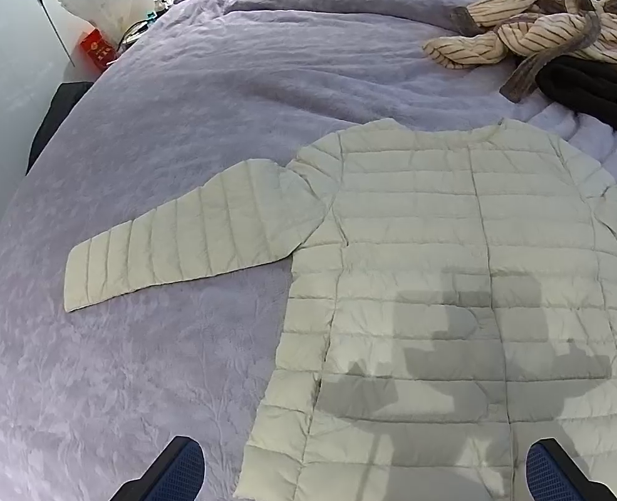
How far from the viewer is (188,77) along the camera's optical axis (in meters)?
0.865

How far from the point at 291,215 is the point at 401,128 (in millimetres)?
227

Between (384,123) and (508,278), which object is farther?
(384,123)

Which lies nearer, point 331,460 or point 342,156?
point 331,460

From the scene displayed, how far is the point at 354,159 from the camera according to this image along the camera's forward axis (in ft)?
1.783

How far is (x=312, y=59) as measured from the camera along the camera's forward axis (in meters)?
0.803

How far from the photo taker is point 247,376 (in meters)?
0.393

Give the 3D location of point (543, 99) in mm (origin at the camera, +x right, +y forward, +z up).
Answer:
(427, 611, 315)

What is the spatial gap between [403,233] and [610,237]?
28.0cm

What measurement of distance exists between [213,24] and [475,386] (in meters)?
1.294

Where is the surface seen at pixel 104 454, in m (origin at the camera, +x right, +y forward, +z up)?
(-0.243, 0.355, -0.214)

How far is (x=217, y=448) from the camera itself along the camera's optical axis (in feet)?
1.132

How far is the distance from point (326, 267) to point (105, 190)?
0.481 metres

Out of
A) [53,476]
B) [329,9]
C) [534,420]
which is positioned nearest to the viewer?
[534,420]

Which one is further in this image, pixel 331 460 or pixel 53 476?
pixel 53 476

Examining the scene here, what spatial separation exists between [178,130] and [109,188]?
0.172 meters

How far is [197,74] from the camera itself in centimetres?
86.4

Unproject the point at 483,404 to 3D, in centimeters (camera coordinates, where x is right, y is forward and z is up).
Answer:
(15.9, 30.7, -13.6)

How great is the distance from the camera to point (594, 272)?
36.9 cm

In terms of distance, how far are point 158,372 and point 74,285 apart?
9.42 inches

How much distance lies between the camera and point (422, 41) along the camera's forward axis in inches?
32.59

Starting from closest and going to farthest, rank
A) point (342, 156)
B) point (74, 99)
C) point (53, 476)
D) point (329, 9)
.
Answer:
point (53, 476), point (342, 156), point (329, 9), point (74, 99)

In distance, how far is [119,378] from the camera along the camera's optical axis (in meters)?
0.421
